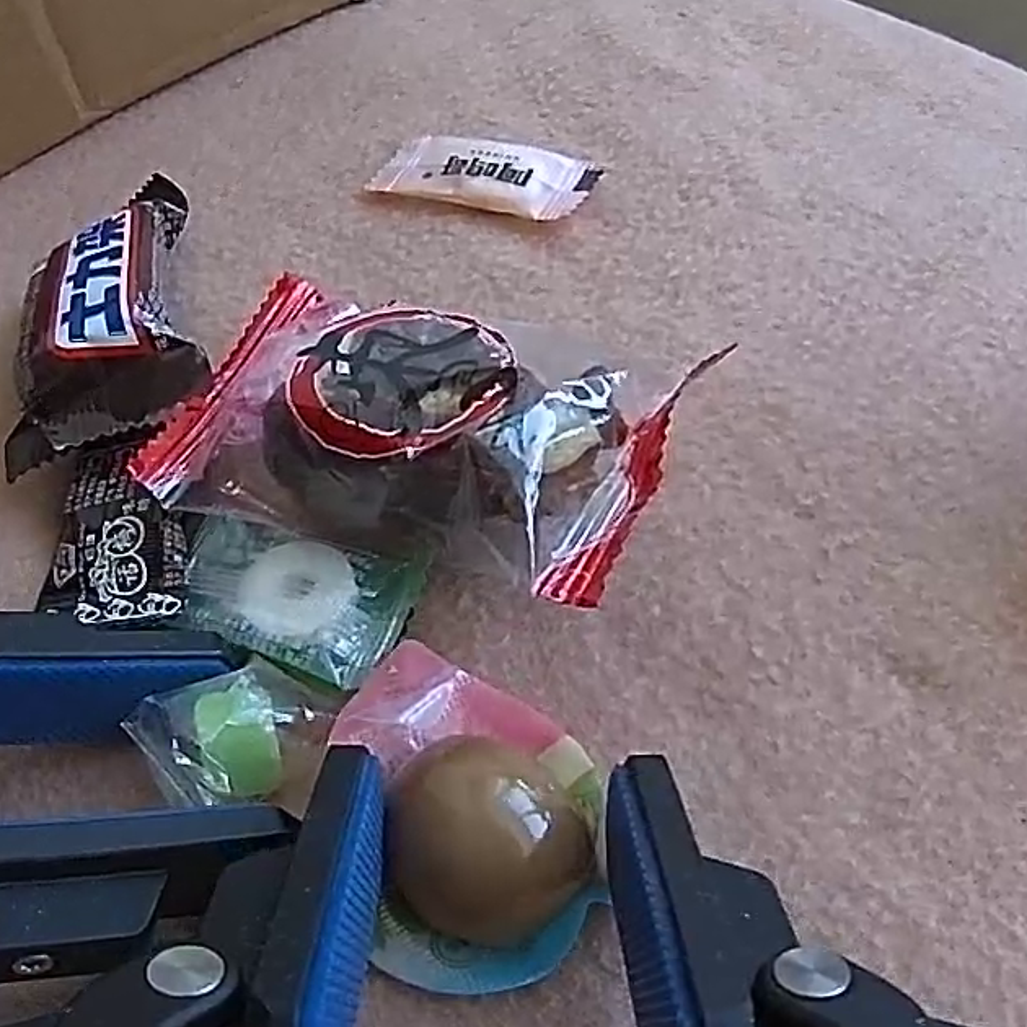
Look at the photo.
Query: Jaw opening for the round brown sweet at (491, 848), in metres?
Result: 0.024 m
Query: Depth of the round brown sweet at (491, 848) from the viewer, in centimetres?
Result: 11.4 cm
